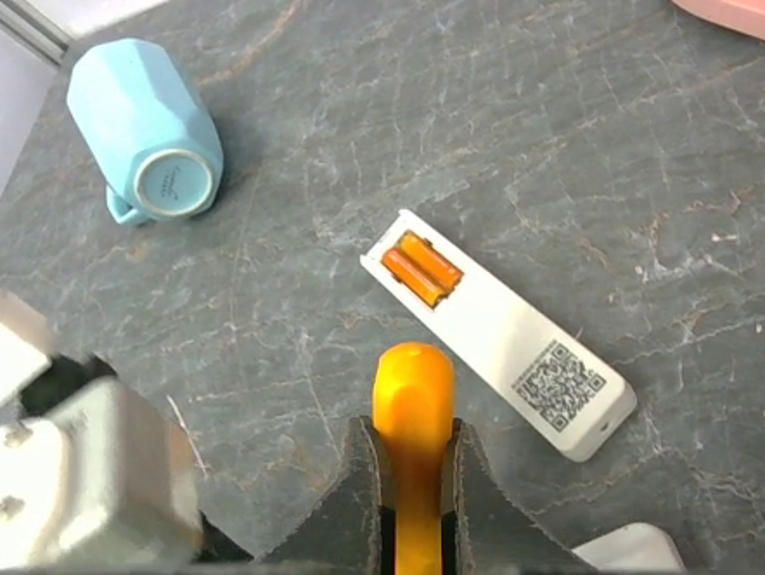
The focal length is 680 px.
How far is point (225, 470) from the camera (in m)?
0.35
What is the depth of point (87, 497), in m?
0.12
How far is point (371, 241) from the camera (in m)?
0.36
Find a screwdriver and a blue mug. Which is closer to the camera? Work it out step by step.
Screwdriver: at (412, 394), depth ≈ 12.6 cm
Blue mug: at (160, 148), depth ≈ 39.4 cm
Compare the depths: 12.6 < 39.4
Closer to the camera: screwdriver
